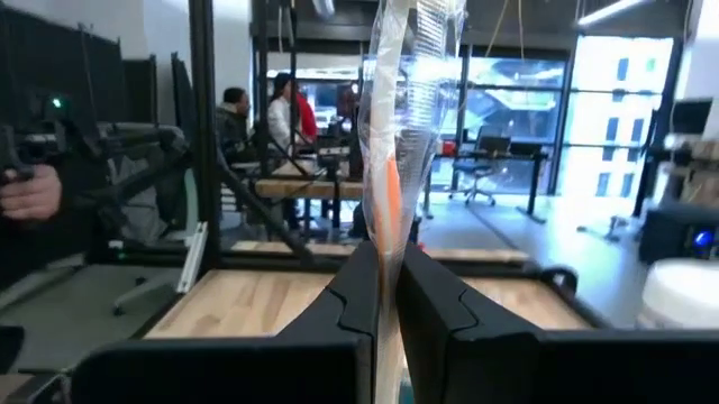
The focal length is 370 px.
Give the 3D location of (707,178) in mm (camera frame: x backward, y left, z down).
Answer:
(-2956, -2860, -162)

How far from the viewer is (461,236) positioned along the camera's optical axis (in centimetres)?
345.5

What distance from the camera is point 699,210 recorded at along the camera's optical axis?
9.264ft

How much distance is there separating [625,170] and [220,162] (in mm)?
5247

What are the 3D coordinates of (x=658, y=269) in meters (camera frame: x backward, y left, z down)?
(-0.332, -0.277, 0.065)

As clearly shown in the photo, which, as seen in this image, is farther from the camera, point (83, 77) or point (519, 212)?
point (519, 212)

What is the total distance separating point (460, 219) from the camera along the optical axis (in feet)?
13.004

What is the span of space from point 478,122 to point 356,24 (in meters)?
1.921

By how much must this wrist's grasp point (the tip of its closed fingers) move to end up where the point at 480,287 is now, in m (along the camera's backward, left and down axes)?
(-0.642, -0.242, 0.165)

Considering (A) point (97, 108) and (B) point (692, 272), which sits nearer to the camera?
(B) point (692, 272)

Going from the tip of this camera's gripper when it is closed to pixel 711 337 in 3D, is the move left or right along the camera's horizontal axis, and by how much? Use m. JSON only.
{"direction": "right", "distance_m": 0.024}

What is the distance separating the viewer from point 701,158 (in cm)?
311.3

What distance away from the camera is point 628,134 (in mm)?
4437

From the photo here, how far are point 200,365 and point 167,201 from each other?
217.0 centimetres

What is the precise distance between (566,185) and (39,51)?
538.4cm

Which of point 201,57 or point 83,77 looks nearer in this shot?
point 201,57

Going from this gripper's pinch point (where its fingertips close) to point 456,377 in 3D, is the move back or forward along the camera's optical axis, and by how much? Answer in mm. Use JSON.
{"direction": "back", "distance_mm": 49}

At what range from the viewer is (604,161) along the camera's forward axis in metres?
4.541

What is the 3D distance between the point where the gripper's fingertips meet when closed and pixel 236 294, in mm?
650

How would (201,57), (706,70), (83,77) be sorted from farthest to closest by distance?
(706,70) > (83,77) > (201,57)

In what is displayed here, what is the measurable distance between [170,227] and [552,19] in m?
4.575

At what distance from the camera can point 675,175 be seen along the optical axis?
3215 millimetres

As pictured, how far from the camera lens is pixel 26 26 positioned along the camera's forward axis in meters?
2.317

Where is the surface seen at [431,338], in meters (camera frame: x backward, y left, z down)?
(-0.070, -0.014, 0.027)

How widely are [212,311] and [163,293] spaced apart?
14.5 centimetres

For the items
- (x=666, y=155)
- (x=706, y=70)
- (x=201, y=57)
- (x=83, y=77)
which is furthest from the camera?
(x=706, y=70)

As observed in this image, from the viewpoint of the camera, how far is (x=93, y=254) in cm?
79.6
